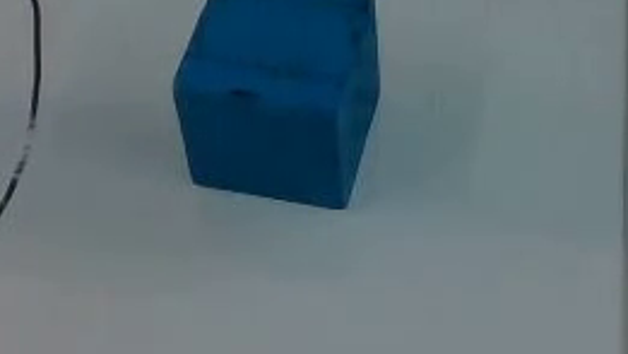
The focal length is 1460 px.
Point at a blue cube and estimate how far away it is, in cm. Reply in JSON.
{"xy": [277, 85], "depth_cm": 42.5}
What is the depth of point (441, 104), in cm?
48.8
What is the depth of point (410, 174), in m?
0.469
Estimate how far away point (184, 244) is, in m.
0.452
